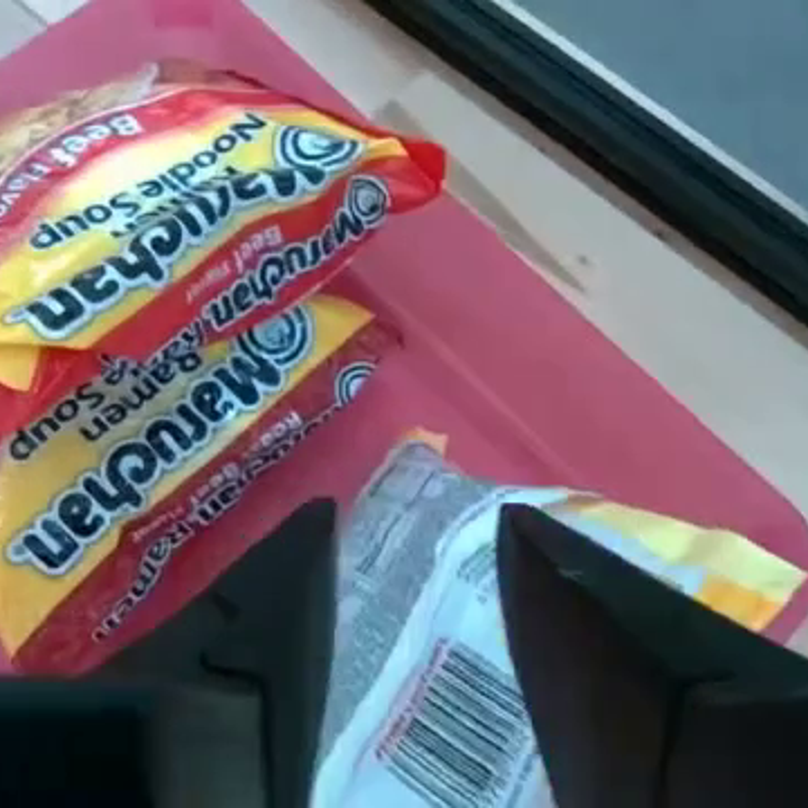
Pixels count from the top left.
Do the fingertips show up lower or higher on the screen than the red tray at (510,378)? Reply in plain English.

In the frame, the fingertips appear lower than the red tray at (510,378).

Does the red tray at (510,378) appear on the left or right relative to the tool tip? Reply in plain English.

It's right for the red tray at (510,378).

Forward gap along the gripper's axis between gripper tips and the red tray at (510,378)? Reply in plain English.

Still 5.7 inches.

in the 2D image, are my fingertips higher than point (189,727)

Yes.

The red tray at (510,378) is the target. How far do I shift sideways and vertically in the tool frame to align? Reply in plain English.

It's 1.7 inches right and 0.9 inches down.

